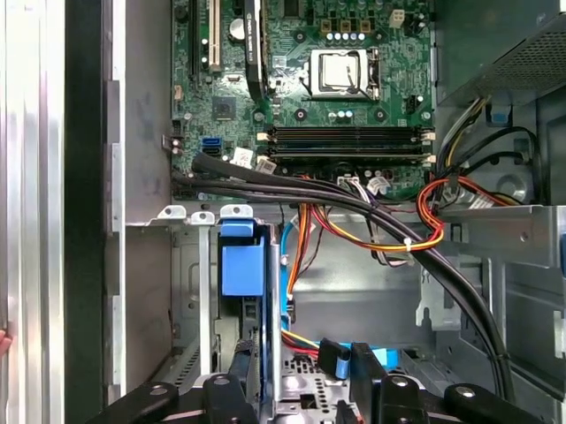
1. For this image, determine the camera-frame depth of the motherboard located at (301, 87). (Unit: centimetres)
32.8 cm, roughly.
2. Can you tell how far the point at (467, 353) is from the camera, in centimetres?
It's about 27.6 cm away.
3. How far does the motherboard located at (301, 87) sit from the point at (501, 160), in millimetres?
Roughly 208 mm in a straight line.
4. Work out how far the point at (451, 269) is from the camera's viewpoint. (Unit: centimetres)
Roughly 23.2 cm from the viewpoint.
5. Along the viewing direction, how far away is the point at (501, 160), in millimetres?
I'd say 338 mm.
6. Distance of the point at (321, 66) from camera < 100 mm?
No
